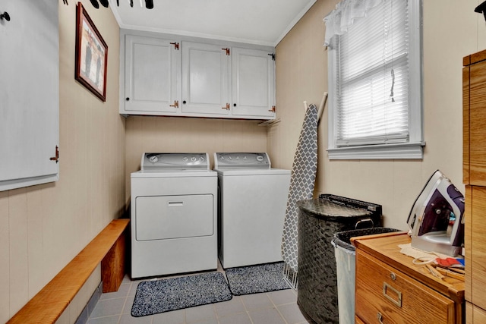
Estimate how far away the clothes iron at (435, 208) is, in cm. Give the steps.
Edges: (436, 170), (436, 253)
Physical size across the line of sight: about 33.8 cm
Apparent size = 253 - 170 = 83 px
Focal length: about 240 px
Distance from the camera = focal length * physical size / apparent size = 240 * 33.8 / 83 = 97.7 cm
